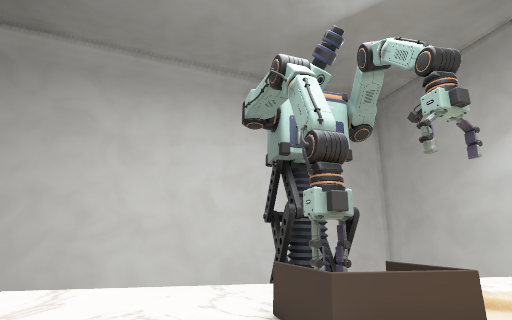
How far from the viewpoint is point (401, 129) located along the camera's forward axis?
133.56 inches

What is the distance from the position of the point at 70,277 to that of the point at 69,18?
87.75 inches

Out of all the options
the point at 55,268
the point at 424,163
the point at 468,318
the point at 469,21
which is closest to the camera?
the point at 468,318

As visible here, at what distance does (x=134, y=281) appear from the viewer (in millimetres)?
2412

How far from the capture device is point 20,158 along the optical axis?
7.756 feet

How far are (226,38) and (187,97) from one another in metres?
0.734

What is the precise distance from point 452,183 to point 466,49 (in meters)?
1.315

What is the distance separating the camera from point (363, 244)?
3259mm

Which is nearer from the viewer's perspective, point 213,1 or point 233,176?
point 213,1

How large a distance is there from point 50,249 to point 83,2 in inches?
80.48

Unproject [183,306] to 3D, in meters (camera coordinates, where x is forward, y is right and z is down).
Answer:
(0.433, -0.112, 0.226)

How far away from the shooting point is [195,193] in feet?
9.090

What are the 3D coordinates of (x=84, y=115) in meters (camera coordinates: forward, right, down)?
(2.614, -1.596, -0.414)

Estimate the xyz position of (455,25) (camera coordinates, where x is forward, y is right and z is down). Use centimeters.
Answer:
(247.9, 176.1, -118.7)

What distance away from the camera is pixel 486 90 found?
2.526 metres

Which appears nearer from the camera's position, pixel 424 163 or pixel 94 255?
pixel 94 255

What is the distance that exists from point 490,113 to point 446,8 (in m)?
0.988

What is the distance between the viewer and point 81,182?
2.468m

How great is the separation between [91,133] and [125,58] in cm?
86.5

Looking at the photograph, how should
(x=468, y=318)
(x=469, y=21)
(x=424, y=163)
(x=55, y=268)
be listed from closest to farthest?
(x=468, y=318), (x=55, y=268), (x=469, y=21), (x=424, y=163)

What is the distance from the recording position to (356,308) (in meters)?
0.277

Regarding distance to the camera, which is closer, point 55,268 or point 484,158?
point 55,268

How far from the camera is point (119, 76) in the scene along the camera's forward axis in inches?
110.77
